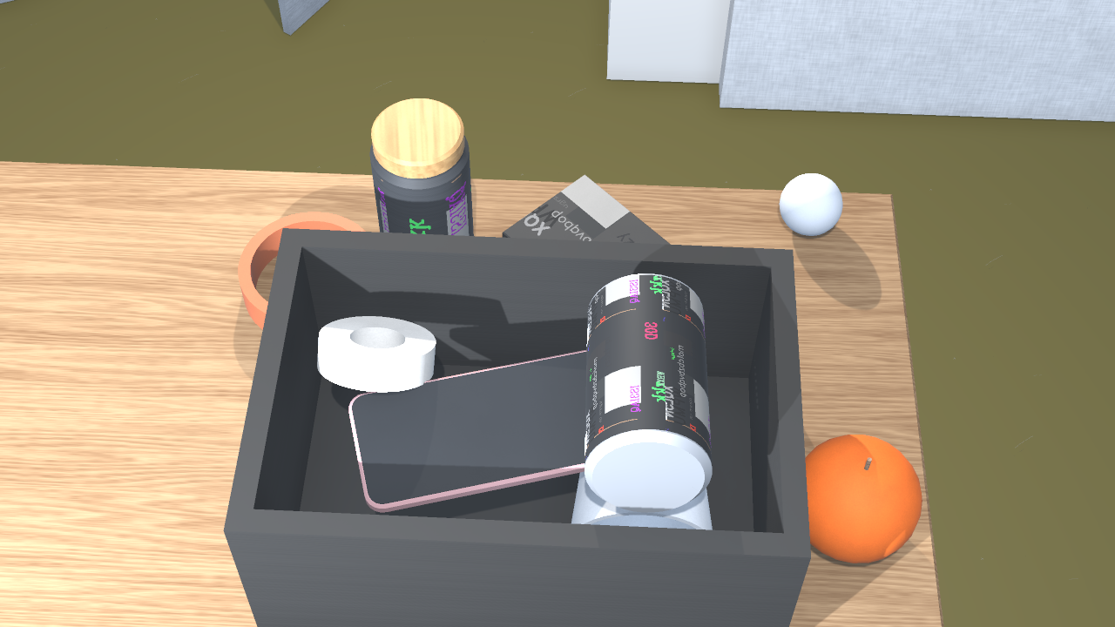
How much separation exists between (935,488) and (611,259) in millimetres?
1240

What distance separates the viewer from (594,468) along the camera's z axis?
777 millimetres

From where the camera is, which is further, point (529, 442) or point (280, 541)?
point (529, 442)

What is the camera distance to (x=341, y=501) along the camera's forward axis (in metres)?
0.920

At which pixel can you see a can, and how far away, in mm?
(646,394), 778 mm

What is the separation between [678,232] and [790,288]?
190 millimetres

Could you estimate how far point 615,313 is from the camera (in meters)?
0.827

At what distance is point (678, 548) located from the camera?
774 millimetres

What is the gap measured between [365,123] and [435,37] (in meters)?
0.218

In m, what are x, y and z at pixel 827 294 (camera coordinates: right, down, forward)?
(0.181, -0.013, 1.020)

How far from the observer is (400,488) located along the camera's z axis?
829mm

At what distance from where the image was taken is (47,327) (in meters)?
0.997

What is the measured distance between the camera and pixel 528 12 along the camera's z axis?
8.292 feet

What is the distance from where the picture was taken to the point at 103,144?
2344 millimetres

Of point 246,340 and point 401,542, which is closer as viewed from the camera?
point 401,542

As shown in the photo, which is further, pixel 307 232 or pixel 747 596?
pixel 307 232

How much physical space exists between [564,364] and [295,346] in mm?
157

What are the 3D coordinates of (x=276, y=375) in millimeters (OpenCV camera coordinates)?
(-154, 34, 833)
